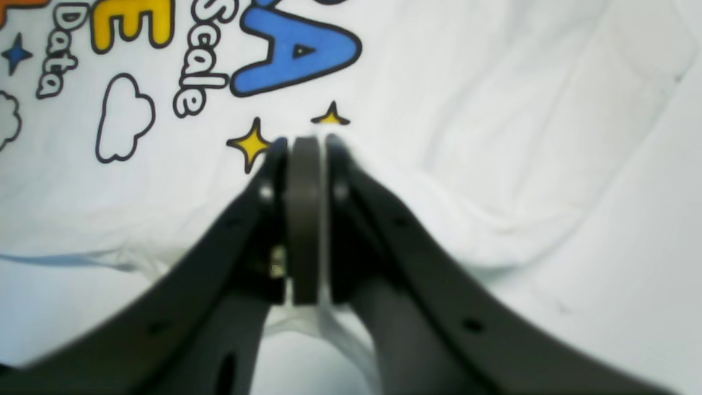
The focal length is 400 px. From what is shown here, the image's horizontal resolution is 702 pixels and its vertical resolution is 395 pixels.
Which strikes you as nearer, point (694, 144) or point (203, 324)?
point (203, 324)

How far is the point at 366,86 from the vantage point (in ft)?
0.74

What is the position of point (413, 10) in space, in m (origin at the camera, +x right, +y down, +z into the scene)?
(0.035, -0.106, 0.224)

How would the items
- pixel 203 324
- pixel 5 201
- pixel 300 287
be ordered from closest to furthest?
pixel 203 324 → pixel 300 287 → pixel 5 201

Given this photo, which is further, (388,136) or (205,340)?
(388,136)

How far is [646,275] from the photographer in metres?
0.19

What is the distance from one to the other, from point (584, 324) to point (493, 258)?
4.8 cm

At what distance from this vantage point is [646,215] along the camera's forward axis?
19.3cm

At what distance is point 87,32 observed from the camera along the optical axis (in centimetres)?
27.6

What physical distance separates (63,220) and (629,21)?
360mm

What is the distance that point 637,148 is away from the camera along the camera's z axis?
7.72 inches

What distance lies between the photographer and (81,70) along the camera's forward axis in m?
0.27

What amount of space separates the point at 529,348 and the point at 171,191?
0.778 feet

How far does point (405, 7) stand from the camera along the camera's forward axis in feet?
0.74

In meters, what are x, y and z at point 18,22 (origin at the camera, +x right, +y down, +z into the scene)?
(-0.273, -0.144, 0.295)

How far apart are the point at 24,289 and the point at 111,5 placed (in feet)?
0.71

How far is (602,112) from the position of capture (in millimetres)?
201
